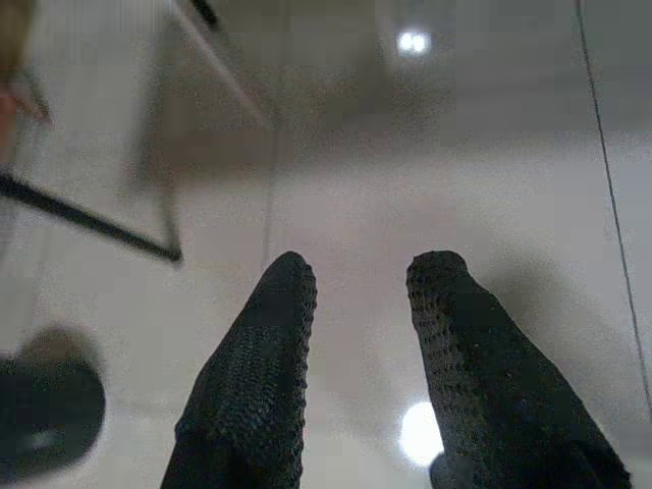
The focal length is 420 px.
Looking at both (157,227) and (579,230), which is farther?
(157,227)

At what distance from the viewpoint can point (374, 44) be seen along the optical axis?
842 mm

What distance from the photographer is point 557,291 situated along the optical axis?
58.0 centimetres

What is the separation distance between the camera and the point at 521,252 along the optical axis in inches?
24.08

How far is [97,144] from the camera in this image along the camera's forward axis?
38.84 inches

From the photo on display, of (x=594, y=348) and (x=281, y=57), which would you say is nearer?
(x=594, y=348)

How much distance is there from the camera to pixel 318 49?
86.1 centimetres

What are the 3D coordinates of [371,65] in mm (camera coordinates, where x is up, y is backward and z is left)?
(362, -835, -83)

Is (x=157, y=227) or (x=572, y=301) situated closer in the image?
(x=572, y=301)

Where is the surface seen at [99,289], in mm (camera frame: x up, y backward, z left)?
(-92, -855, 477)

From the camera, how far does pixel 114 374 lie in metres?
0.795

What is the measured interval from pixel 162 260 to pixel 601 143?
758mm

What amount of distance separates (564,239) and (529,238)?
0.155ft

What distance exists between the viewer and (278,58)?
87.7 cm

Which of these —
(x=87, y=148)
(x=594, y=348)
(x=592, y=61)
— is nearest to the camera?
(x=594, y=348)

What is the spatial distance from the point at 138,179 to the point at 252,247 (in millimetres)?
343

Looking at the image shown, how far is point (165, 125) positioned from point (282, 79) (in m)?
0.285

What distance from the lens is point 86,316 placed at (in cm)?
85.1

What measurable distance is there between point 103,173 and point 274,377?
1040 millimetres

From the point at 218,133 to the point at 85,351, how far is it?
518 mm

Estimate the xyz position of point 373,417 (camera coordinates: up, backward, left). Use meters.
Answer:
(-0.252, -0.608, -0.063)

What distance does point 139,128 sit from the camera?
947 millimetres

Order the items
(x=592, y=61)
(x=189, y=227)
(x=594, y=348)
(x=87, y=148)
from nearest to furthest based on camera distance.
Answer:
(x=594, y=348)
(x=592, y=61)
(x=189, y=227)
(x=87, y=148)
